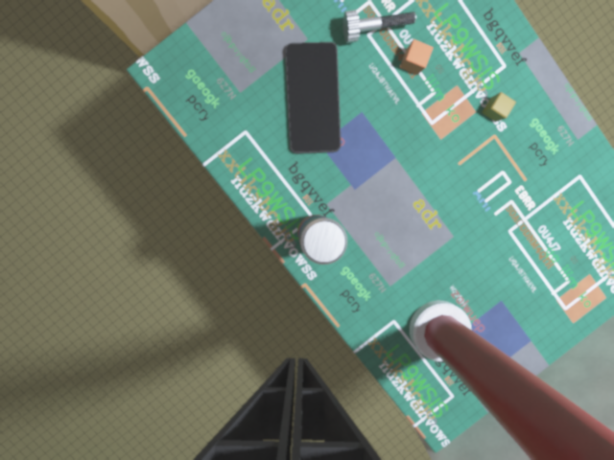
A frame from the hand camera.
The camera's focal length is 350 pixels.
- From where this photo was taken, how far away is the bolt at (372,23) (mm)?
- 477 millimeters
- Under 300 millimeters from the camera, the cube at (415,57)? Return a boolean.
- false
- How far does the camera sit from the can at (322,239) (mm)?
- 388 millimeters
